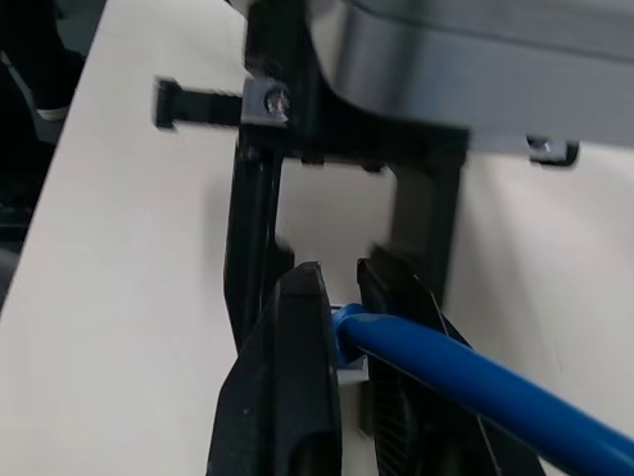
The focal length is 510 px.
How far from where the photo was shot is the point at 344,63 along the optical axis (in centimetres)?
6.6

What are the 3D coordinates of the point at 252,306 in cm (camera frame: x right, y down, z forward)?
(-1.5, 1.6, 11.8)

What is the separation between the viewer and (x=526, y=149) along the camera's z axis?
5.28 inches

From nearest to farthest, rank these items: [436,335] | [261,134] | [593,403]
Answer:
[436,335] → [261,134] → [593,403]

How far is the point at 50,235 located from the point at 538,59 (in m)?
0.169

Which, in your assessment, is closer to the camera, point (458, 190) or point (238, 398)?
point (238, 398)

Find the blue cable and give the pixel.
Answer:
(487, 406)

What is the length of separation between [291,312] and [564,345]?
14.6cm

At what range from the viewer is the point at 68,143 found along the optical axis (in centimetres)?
19.6

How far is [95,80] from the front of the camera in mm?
211

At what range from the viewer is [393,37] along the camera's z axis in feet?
0.201

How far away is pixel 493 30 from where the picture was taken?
0.061 m

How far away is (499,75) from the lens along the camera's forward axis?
0.211 ft

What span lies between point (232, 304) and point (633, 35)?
9.1cm

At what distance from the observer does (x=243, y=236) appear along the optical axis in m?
0.117

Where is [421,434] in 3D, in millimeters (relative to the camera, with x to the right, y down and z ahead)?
(13, 24, 63)

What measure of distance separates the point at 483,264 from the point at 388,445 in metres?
0.136

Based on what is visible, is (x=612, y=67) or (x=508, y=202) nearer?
(x=612, y=67)
